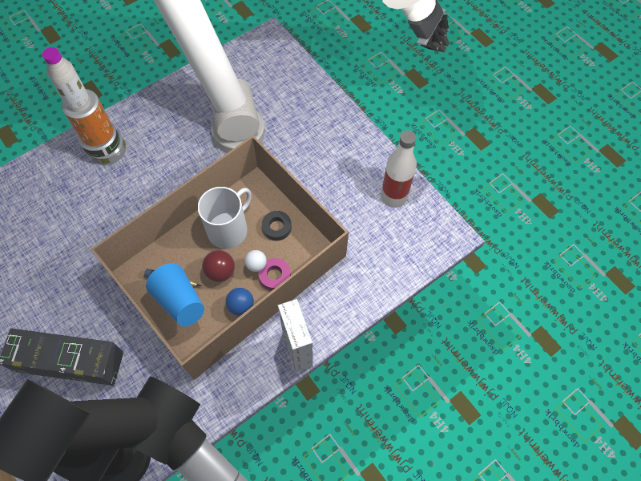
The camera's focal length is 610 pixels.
**distance camera the mug at (222, 212)
Give it in meters.**
1.33

**please estimate depth for the can at (90, 122)
Give it in meters.**
1.26

**depth from camera for the ball at (255, 260)
Give it in meters.**
1.23

**Give an estimate of the distance between the can at (90, 122) and the mug at (222, 212). Give it in meters.**
0.32

**Which has the larger depth value, the spot at pixel (206, 79) or the spot at pixel (585, 241)?**
spot at pixel (585, 241)

**What is the depth value of the spot at pixel (482, 146) in meters?**
2.27

